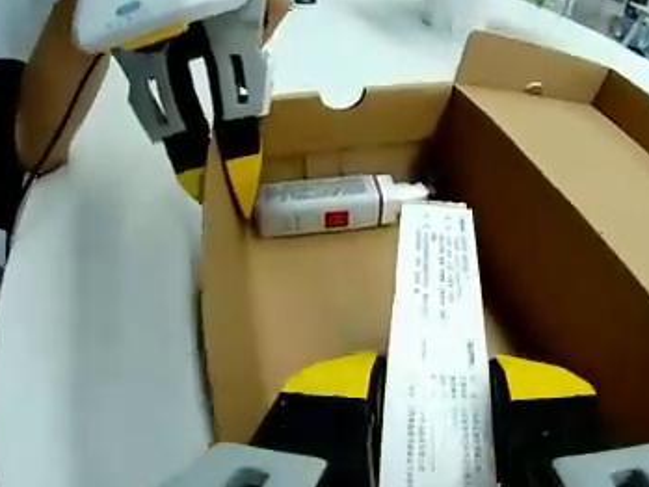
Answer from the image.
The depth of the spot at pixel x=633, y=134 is 228mm.
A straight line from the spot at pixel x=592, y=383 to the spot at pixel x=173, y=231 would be 277mm long.
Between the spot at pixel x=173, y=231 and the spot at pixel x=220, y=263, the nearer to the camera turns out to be the spot at pixel x=220, y=263.
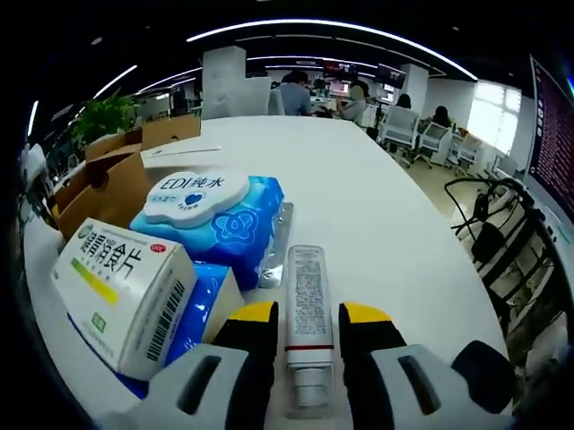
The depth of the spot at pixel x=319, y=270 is 112mm.
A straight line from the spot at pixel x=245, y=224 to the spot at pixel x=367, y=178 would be 261mm long.
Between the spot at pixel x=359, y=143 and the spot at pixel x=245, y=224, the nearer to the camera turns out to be the spot at pixel x=245, y=224.
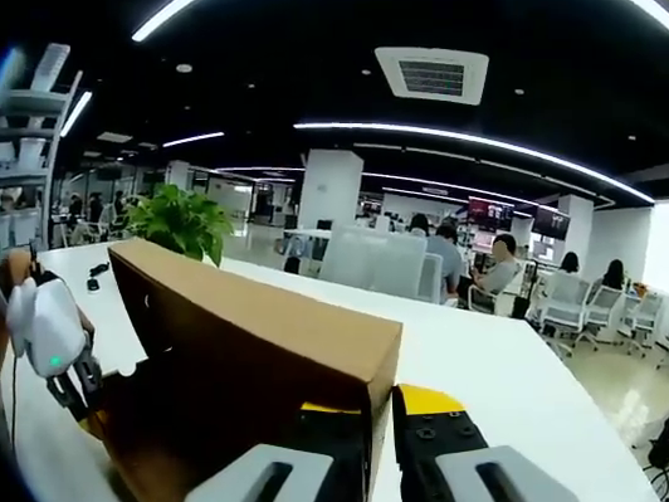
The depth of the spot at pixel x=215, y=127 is 4307mm.
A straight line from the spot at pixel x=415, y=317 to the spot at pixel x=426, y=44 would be 2209mm long.
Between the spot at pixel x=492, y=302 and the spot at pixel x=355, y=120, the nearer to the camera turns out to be the spot at pixel x=492, y=302.
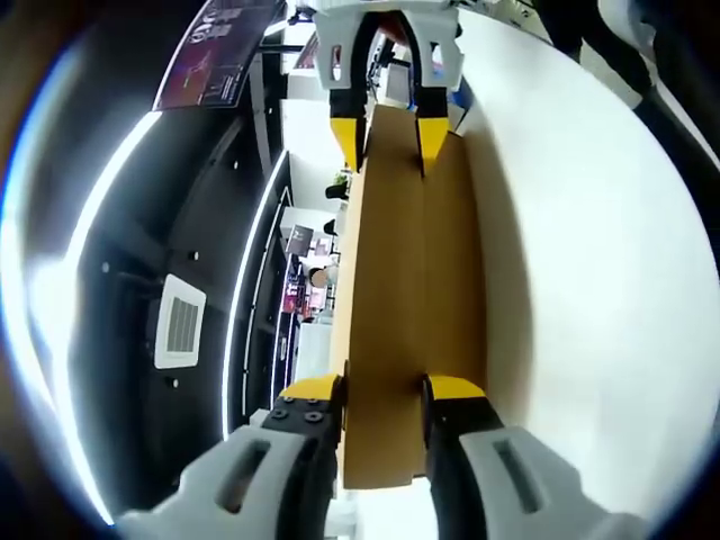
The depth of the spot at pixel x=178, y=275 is 2011mm.
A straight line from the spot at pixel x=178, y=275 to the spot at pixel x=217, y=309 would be 1127mm long.
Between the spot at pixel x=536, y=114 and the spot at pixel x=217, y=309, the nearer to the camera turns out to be the spot at pixel x=536, y=114.
